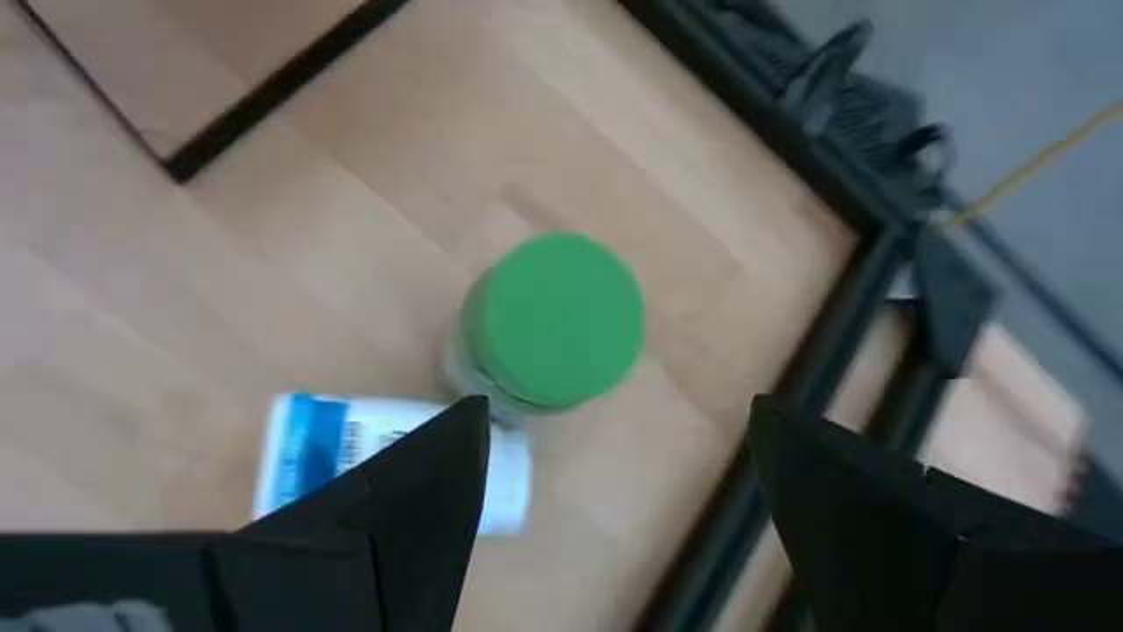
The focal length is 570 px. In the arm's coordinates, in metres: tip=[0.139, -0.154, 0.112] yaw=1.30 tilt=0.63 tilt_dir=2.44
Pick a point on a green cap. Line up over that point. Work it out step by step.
Green cap: at (555, 304)
Where the gripper would land: (565, 420)
Offset right in the image ≈ -0.004 m
Offset up in the image ≈ 0.029 m
Image right, in the arm's axes = (cos(yaw), sin(yaw)) = (cos(1.30), sin(1.30)) = (0.267, 0.964)
Image up, in the arm's axes = (-sin(yaw), cos(yaw)) = (-0.964, 0.267)
Move = offset right · image right + offset up · image up = -0.004 · (0.267, 0.964) + 0.029 · (-0.964, 0.267) = (-0.029, 0.004) m
Target = tip + move = (0.139, -0.154) + (-0.029, 0.004) = (0.110, -0.150) m
Length of the move = √((-0.029)² + 0.004²) = 0.029 m
Lined up to begin with (within 0.02 m)? 0.029 ≥ 0.02, so no
